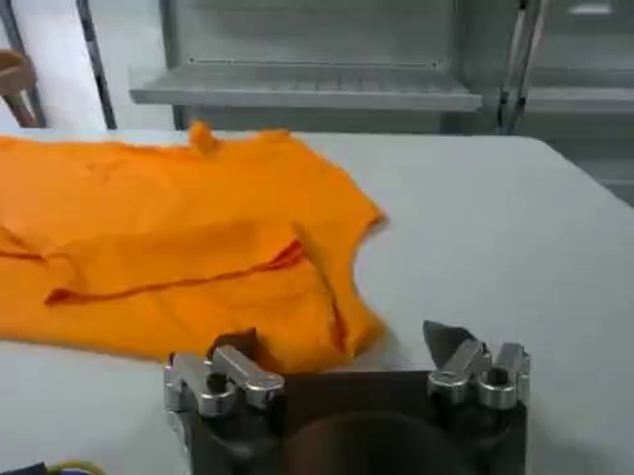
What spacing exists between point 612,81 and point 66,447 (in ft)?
4.931

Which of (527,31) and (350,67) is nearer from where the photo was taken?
(527,31)

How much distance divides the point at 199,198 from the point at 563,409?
0.324 metres

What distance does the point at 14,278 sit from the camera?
0.945 feet

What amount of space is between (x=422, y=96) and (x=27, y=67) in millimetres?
1235

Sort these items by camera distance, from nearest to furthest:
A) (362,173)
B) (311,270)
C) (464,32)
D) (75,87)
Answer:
(311,270) < (362,173) < (464,32) < (75,87)

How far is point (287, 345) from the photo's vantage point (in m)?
0.230

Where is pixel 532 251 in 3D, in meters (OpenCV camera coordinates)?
(0.165, 0.010, 0.320)

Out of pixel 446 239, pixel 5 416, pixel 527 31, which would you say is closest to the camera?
pixel 5 416

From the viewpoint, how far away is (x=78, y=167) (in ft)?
1.529

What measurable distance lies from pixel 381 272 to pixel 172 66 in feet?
4.511

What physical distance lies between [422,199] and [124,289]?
26.3 centimetres

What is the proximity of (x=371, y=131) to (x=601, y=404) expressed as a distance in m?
1.322

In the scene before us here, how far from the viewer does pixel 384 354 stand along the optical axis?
230 mm

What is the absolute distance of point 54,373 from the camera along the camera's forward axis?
219 millimetres

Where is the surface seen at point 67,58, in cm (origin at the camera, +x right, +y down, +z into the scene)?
(-95.7, -68.6, 167.8)

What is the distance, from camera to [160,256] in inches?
12.21

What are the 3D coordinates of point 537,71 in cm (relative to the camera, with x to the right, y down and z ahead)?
(67.9, -50.9, 129.0)

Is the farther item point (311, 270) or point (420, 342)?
point (311, 270)

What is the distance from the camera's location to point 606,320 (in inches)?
9.85

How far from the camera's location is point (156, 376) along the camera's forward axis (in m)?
0.217

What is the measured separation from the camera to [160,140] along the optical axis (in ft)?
1.827

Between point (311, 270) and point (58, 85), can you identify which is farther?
point (58, 85)
